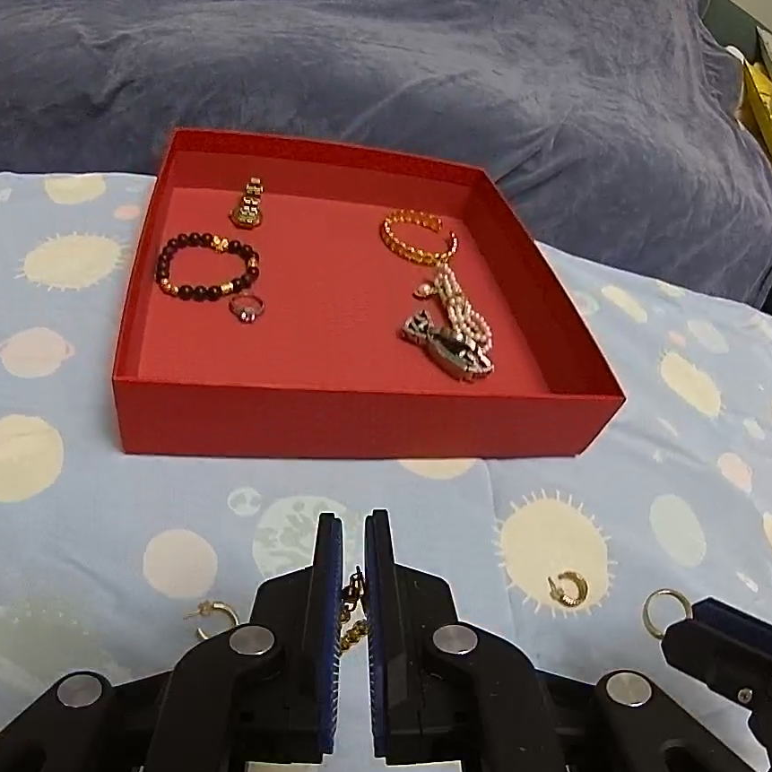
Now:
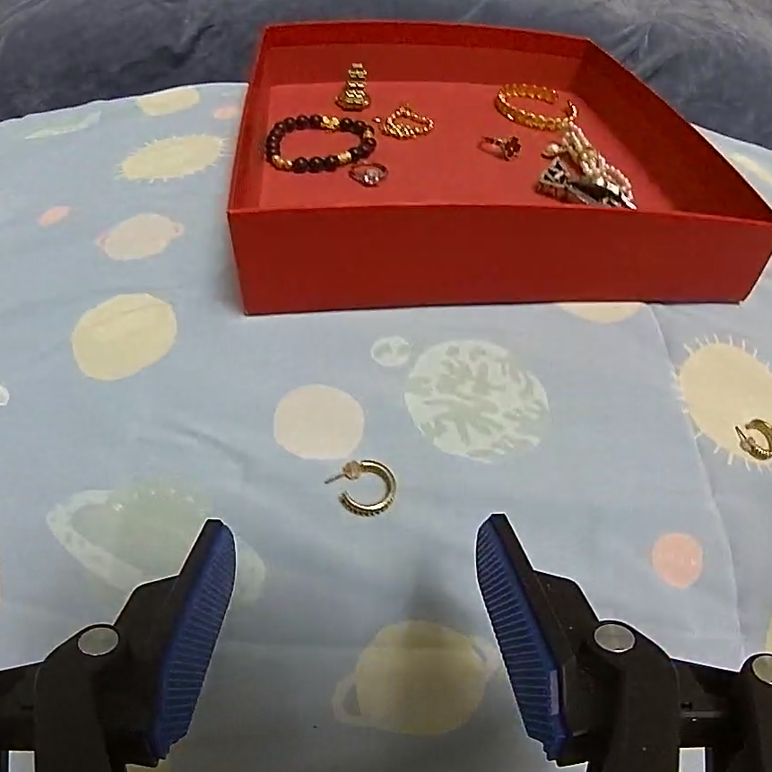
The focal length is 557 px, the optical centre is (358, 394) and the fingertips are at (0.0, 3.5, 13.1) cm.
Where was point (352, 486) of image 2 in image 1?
[205, 623]
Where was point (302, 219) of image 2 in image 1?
[175, 389]
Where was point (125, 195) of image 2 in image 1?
[25, 299]
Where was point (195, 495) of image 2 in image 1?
[78, 619]
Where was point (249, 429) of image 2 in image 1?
[122, 565]
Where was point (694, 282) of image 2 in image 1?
[531, 442]
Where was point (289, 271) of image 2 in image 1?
[161, 427]
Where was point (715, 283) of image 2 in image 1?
[553, 442]
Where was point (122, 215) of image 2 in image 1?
[20, 324]
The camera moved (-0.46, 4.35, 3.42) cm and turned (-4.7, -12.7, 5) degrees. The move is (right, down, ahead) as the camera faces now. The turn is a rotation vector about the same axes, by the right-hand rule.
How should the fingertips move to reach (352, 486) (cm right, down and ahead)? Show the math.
Same point in image 1: (205, 623)
Lens distortion: too large to triangulate
Depth by eye: about 17.0 cm
Right of the camera = (x - centre x) * depth / focal length = (352 - 358) * 17.0 / 557 = -0.2 cm
Down from the camera = (y - centre y) * depth / focal length = (486 - 394) * 17.0 / 557 = 2.8 cm
Offset = (right, down, depth) - fingertips = (-0.2, 2.8, 17.0) - (0.0, 3.5, 13.1) = (-0.2, -0.7, 3.9) cm
Between the fingers? no
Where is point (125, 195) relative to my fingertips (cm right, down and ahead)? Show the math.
Same point in image 1: (25, 299)
Lens distortion: too large to triangulate
Depth by eye: about 26.6 cm
Right of the camera: about -12.4 cm
Down from the camera: about -10.7 cm
Offset = (right, down, depth) - fingertips = (-12.4, -10.7, 26.6) - (0.0, 3.5, 13.1) = (-12.4, -14.2, 13.5) cm
Between the fingers? no
